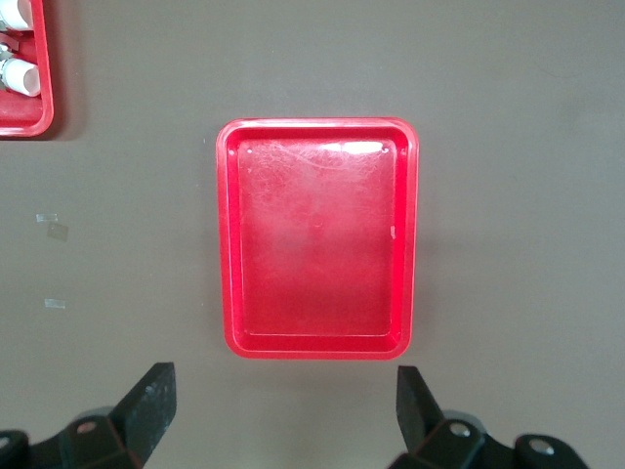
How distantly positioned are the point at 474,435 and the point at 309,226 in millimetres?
444

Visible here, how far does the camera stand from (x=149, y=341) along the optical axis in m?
0.58

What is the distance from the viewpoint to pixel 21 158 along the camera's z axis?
53.7 cm

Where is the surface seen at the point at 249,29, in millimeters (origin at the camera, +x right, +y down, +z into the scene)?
(-87, -274, 498)

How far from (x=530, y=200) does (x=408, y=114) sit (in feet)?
0.68

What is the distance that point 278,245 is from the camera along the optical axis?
21.41 inches

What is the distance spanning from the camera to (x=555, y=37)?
1.593ft

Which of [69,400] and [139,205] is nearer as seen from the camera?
[139,205]

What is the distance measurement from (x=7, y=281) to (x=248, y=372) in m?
0.39

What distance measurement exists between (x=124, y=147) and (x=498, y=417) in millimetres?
686

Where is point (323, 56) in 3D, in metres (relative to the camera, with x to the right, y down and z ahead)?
(0.012, -0.239, 0.500)

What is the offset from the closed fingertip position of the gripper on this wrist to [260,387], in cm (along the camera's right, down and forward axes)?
(-7.4, 17.4, 41.9)

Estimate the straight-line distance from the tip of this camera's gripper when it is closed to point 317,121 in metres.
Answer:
0.39

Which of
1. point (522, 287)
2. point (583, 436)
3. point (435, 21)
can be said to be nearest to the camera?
point (435, 21)

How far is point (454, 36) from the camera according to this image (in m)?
0.49

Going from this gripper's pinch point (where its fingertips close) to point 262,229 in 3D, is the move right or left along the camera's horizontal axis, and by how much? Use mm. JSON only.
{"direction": "left", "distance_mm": 64}

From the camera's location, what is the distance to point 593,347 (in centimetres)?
55.2

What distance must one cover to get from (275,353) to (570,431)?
1.541ft

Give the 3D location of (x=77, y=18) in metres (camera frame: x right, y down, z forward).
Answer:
(-0.319, -0.293, 0.504)

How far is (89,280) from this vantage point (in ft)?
1.85

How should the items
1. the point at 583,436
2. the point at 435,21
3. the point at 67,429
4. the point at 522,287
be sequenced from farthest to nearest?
the point at 583,436 > the point at 522,287 > the point at 435,21 > the point at 67,429

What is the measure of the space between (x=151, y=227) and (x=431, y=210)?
1.313 feet

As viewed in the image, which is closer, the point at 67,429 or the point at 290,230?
the point at 67,429

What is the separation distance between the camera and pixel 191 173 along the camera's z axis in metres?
0.53

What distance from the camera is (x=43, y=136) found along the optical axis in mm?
531

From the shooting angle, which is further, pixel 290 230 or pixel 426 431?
pixel 290 230

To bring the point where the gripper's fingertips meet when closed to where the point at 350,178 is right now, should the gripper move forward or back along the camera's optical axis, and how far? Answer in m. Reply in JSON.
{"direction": "forward", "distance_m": 0.361}
